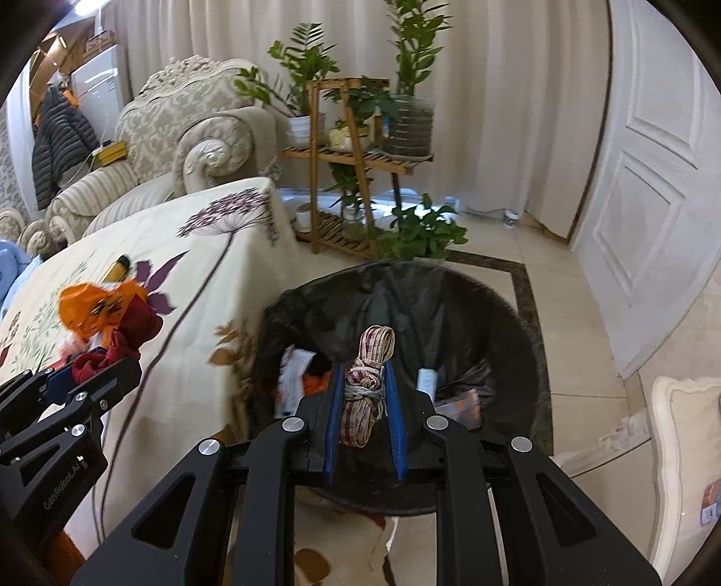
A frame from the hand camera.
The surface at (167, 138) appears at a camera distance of 108 cm.
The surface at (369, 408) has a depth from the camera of 11 cm.
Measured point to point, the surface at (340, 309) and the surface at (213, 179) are 87 cm apart.
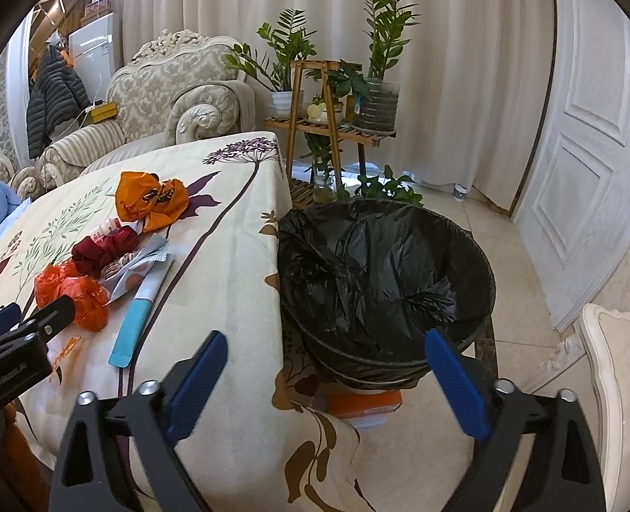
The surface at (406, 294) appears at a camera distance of 36 cm.
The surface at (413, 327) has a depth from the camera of 30 cm.
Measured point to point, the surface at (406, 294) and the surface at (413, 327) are 7 cm apart.
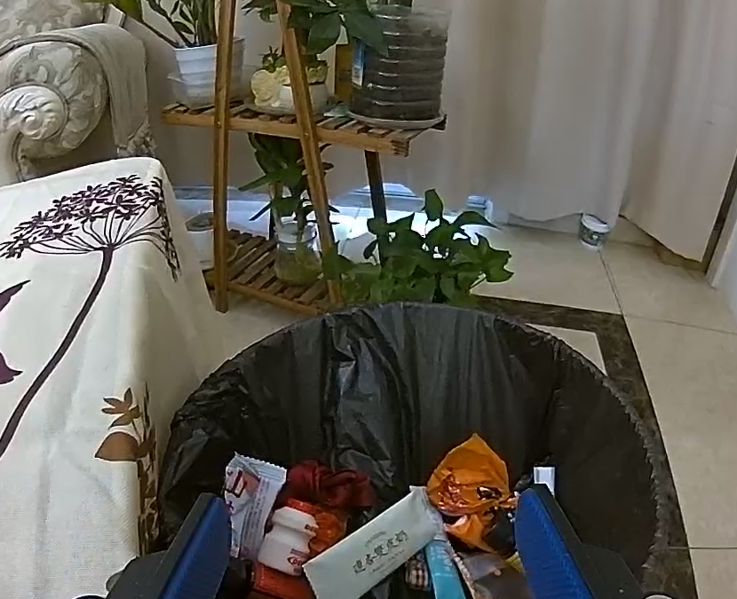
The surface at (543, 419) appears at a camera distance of 34 cm.
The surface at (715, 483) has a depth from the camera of 89 cm.
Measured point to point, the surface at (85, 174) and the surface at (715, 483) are 115 cm apart.
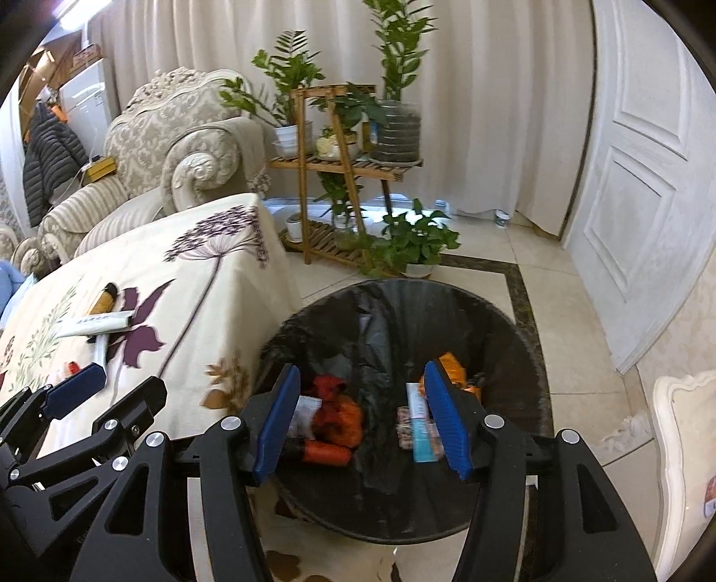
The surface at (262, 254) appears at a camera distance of 31 cm.
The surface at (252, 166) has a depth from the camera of 100 cm.
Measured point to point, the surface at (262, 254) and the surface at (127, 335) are 18 cm apart.
